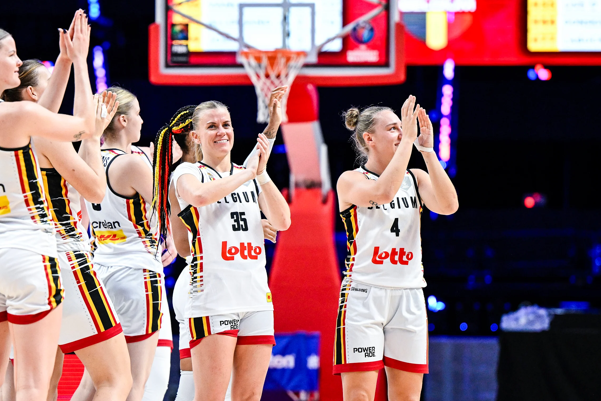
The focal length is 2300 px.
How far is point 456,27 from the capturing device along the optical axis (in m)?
19.6

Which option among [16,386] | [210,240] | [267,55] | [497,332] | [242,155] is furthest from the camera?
[242,155]

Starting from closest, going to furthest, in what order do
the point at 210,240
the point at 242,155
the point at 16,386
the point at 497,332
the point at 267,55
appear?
the point at 16,386 → the point at 210,240 → the point at 267,55 → the point at 497,332 → the point at 242,155

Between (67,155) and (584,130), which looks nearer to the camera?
(67,155)

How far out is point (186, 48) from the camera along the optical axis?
19.5 metres

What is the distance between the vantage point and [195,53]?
1953 centimetres

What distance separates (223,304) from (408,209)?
3.19 ft

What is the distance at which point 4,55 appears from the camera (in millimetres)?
8392

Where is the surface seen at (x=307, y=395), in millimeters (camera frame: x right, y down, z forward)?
(59, 1547, 18210)

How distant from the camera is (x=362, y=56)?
751 inches

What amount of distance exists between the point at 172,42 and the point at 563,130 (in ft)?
68.6

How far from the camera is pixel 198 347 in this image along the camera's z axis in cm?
960

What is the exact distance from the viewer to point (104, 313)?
8635 millimetres

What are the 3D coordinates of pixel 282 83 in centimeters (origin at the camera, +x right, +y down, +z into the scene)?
(-14, -94, 1851)

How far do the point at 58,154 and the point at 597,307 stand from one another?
95.5 ft

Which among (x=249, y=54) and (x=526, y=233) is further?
(x=526, y=233)

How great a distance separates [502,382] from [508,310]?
57.3ft

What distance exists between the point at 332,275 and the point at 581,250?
1967 cm

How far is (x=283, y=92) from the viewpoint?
380 inches

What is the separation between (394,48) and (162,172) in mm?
8494

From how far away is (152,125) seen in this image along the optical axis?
123 ft

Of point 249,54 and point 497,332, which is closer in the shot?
point 249,54

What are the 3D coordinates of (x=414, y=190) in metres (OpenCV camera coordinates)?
(0.50, -0.04, 10.11)
